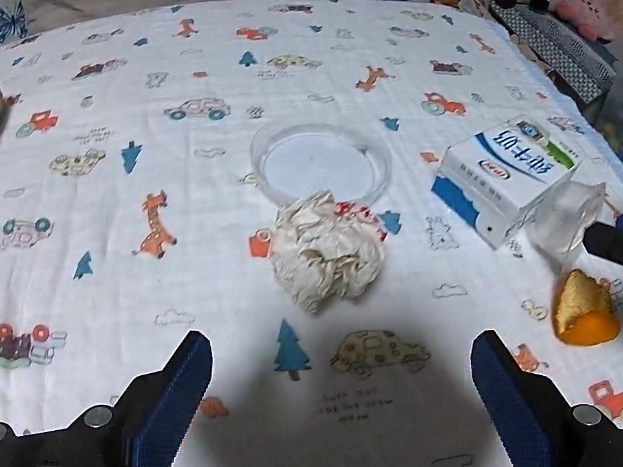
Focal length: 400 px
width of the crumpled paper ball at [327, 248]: 5.6 cm
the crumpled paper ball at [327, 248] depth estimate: 18.1 cm
